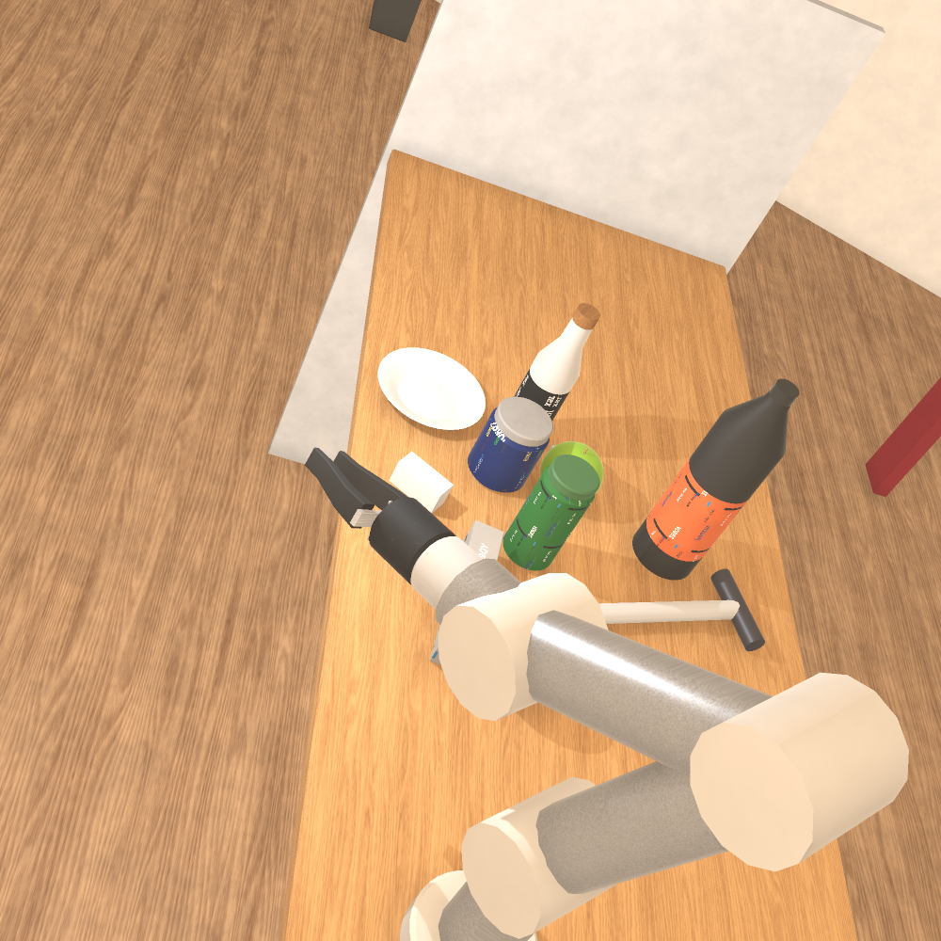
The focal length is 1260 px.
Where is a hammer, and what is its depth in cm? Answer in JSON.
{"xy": [694, 611], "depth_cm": 157.4}
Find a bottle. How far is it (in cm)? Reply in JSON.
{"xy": [715, 483], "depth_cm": 151.2}
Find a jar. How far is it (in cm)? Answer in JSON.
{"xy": [510, 444], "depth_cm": 155.9}
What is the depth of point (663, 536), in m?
1.591
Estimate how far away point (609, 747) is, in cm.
140.8
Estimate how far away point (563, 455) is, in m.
1.479
